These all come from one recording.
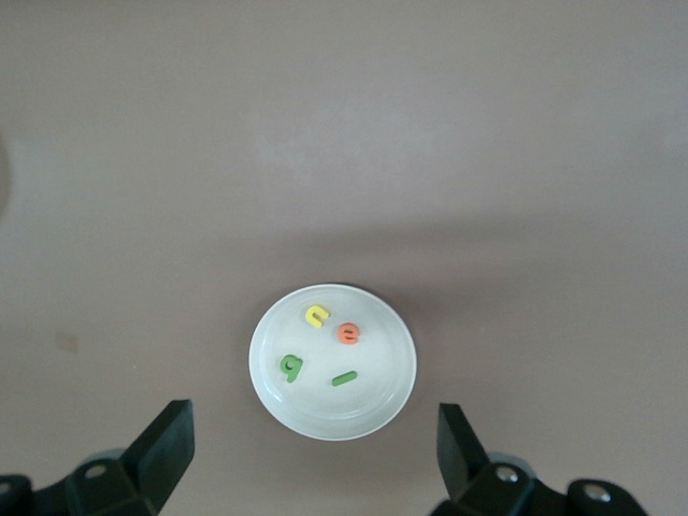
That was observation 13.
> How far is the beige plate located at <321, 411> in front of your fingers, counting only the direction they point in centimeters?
Approximately 33.8 centimeters.
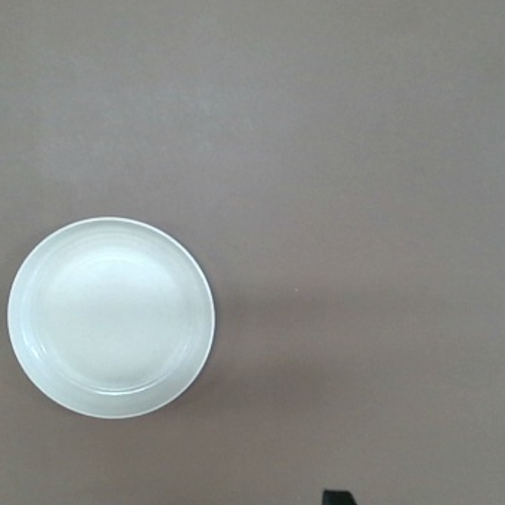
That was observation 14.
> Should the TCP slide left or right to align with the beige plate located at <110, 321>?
Left.
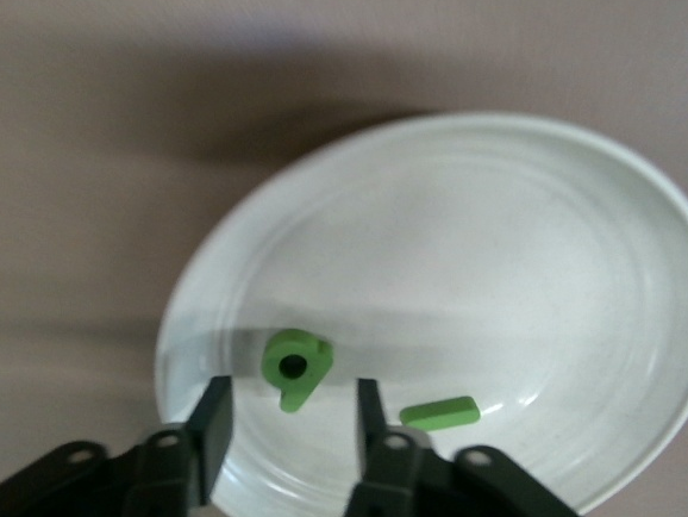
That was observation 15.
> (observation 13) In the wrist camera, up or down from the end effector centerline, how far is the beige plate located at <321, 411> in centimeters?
Down: 17.0 centimeters.
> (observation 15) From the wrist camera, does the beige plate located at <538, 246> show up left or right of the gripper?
Right.
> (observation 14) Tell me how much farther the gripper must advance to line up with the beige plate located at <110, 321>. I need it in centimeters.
Approximately 40.3 centimeters.
